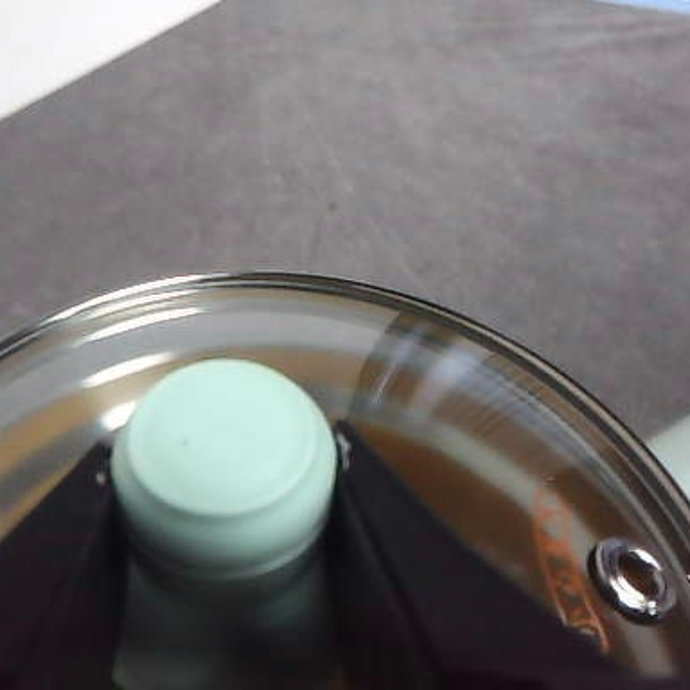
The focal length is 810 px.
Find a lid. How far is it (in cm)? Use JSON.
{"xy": [545, 484], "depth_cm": 15.1}
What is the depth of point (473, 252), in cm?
44.8
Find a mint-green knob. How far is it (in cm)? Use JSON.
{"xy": [225, 451], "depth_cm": 10.6}
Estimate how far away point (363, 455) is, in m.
0.11
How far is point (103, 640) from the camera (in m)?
0.10
